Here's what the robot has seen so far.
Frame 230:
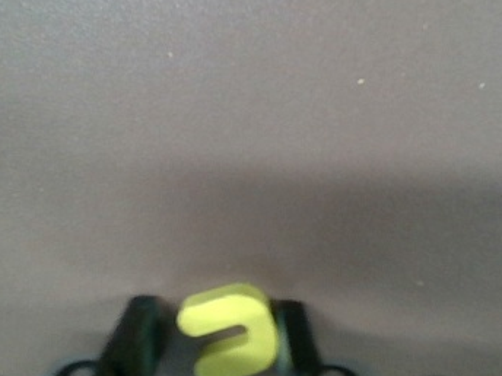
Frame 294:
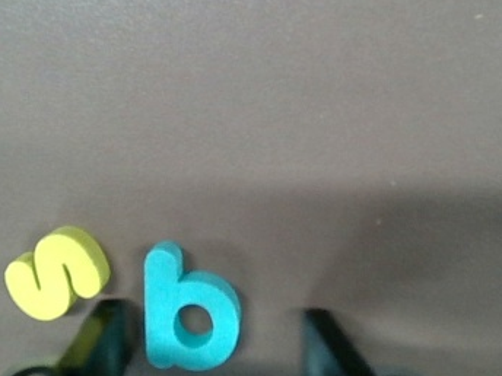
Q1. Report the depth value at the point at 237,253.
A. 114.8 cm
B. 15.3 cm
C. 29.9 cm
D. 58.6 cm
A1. B

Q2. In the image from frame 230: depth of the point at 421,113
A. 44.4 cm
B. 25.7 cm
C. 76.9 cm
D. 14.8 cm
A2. D

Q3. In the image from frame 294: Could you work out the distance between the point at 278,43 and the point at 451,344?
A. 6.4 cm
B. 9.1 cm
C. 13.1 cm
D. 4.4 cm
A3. B

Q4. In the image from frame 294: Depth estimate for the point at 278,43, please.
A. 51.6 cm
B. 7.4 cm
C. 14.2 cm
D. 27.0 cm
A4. C

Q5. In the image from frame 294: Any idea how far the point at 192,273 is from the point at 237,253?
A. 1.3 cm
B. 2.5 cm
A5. A

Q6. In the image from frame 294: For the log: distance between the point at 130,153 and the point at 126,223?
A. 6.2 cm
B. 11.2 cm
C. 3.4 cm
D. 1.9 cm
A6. D

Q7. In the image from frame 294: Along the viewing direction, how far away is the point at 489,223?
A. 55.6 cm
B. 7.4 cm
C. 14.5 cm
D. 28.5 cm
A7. C

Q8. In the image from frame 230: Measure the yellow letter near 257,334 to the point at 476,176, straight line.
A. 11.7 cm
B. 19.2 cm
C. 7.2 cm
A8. C

